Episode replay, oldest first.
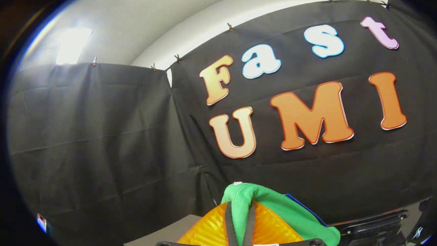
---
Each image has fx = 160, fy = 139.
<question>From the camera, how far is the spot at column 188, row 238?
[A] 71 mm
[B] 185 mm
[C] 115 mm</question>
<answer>A</answer>
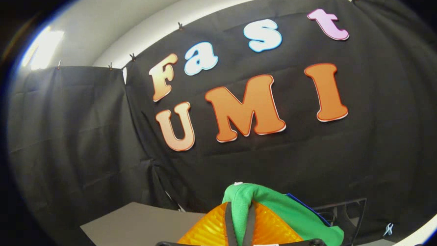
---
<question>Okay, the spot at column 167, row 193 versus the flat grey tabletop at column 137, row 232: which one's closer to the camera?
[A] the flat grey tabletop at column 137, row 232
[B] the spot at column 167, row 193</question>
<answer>A</answer>
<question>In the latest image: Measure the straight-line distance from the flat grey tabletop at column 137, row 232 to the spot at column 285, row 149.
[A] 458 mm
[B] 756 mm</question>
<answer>B</answer>
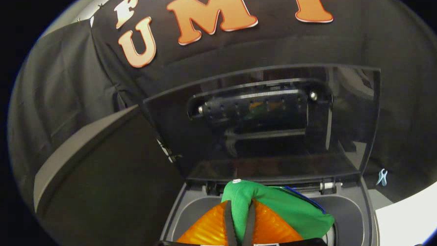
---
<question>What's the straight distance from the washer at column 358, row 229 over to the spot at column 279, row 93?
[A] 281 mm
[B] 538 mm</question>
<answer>A</answer>
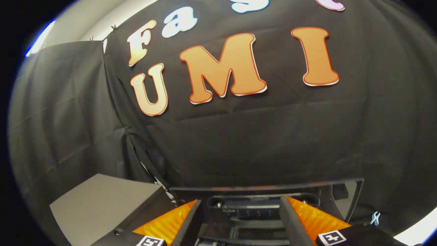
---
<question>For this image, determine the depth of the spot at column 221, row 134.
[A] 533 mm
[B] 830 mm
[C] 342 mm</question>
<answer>B</answer>
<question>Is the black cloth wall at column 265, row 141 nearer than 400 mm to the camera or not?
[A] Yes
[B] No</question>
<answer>B</answer>
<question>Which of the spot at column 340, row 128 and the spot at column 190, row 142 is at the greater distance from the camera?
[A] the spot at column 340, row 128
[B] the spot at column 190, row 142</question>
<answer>B</answer>
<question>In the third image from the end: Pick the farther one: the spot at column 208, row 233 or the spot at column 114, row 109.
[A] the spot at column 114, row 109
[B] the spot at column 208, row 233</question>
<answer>A</answer>
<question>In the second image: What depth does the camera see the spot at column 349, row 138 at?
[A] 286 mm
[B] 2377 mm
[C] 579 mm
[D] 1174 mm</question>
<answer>C</answer>
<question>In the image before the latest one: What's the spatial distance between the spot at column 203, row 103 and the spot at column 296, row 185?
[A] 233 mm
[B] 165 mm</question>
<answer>A</answer>
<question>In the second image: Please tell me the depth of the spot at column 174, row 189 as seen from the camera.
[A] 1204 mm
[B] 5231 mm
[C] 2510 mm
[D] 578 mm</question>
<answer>A</answer>
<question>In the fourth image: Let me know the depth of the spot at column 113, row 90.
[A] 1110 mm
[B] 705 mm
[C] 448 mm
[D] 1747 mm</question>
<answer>A</answer>
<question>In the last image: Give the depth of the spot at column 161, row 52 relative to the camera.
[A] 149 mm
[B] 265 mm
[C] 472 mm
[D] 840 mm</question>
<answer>D</answer>
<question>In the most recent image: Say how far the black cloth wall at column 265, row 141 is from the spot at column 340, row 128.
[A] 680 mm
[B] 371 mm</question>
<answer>B</answer>
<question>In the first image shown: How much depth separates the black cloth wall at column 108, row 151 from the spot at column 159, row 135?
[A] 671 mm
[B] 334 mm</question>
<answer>B</answer>
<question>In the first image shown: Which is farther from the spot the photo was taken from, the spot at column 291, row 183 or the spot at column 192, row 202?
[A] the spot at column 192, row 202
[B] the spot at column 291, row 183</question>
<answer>A</answer>
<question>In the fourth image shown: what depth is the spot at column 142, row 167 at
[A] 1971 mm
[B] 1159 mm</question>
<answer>B</answer>
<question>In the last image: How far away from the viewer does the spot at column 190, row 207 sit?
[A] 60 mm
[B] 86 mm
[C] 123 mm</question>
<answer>C</answer>
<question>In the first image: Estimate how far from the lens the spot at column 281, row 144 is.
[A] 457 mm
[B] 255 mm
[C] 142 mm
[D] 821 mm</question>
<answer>D</answer>
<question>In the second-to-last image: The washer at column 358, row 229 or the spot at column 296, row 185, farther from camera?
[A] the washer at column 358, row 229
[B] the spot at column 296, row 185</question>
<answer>B</answer>
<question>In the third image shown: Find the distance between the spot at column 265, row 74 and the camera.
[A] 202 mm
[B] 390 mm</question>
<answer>A</answer>
